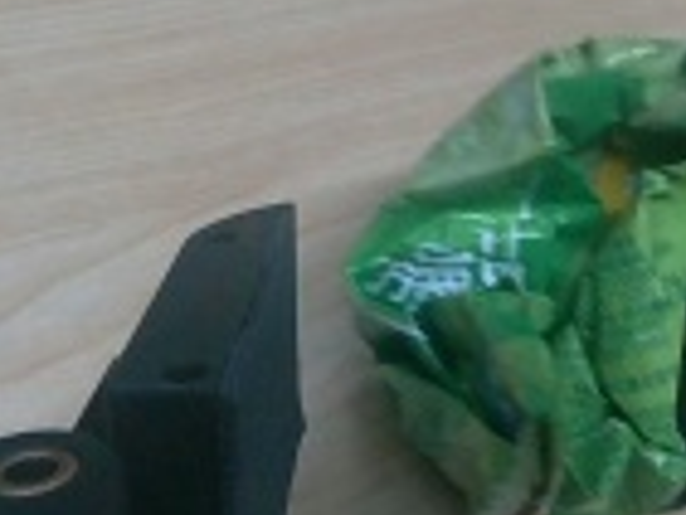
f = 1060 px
Find out if the spot at pixel (440,303) is farther than 9.3 cm from the camera
Yes or no? Yes.
how much further back is the spot at pixel (128,104) compared to the spot at pixel (474,347)
[cm] 7.1 cm.
Of the spot at pixel (172,420) and the spot at pixel (133,94), is the latter farther from the camera? Yes or no? Yes.
How far is the spot at pixel (547,308) from me, looking through this camera, in cm? 15.4 cm.
Depth of the spot at pixel (586,94) from the viewer, in cm? 16.0 cm.
If I drew a straight line from the spot at pixel (133,94) to the spot at pixel (128,104), how long would it be, in cm? 0.3 cm.
